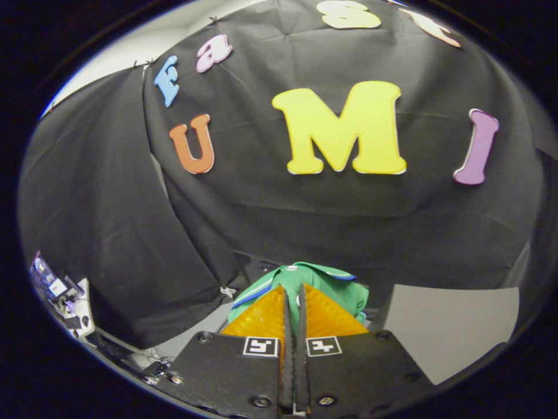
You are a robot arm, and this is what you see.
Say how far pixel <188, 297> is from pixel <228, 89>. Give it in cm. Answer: They're about 150.1 centimetres apart.
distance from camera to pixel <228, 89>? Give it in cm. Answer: Somewhere near 50.9 centimetres.
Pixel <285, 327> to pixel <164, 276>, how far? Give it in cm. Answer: roughly 132.4 centimetres
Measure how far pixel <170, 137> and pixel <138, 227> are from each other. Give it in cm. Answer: Best guess: 61.4 centimetres.
